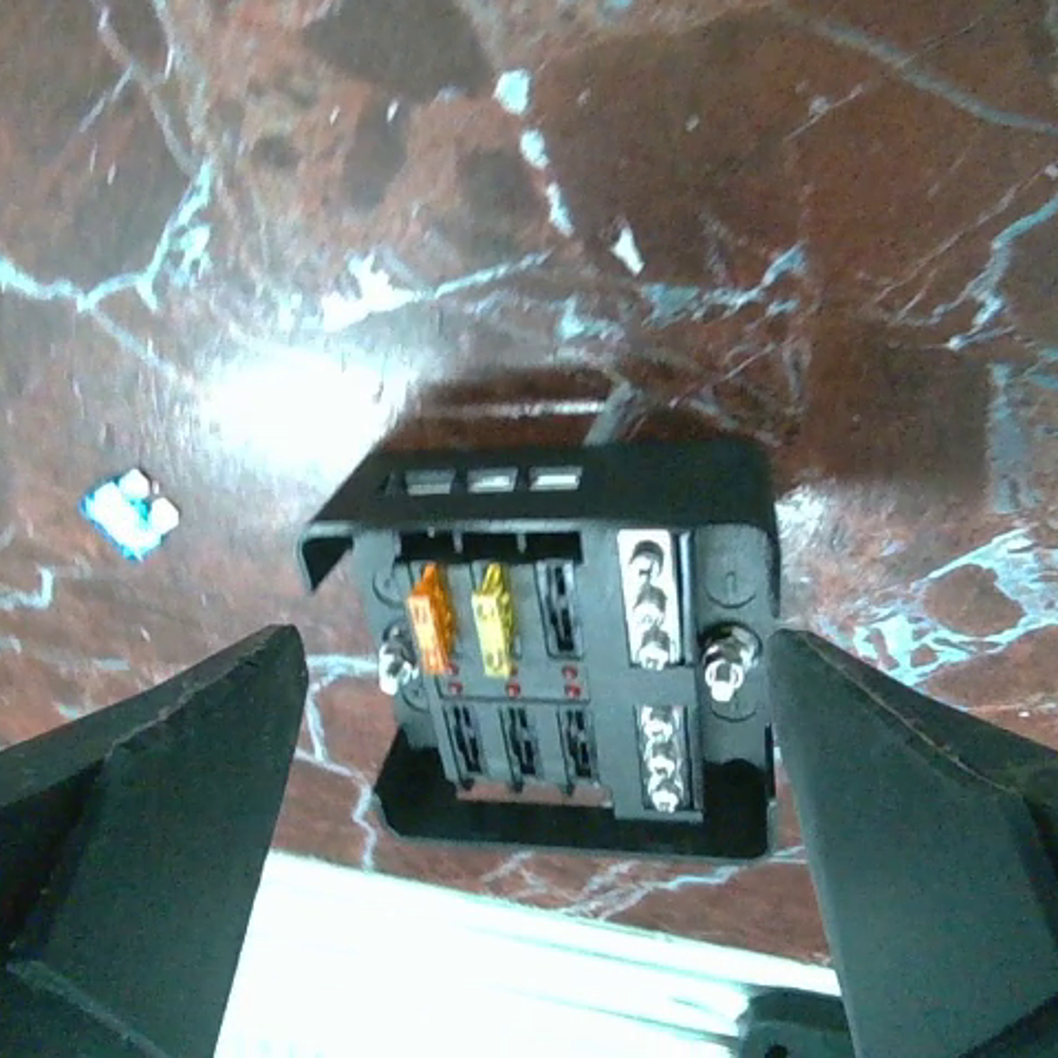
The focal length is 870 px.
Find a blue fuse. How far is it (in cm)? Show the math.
Position in the image: (126, 508)
Edges: (104, 483), (162, 541)
Apparent size = √((162 − 104)² + (541 − 483)²) = 82 px
True size ≈ 1.8 cm
Distance = focal length × true size / apparent size = 870 × 1.8 / 82 = 19.1 cm
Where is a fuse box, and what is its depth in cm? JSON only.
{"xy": [571, 605], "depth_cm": 16.5}
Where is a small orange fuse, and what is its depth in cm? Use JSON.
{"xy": [430, 607], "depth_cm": 16.3}
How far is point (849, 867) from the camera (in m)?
0.111
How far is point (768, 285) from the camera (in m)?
0.150
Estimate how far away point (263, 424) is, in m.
0.184
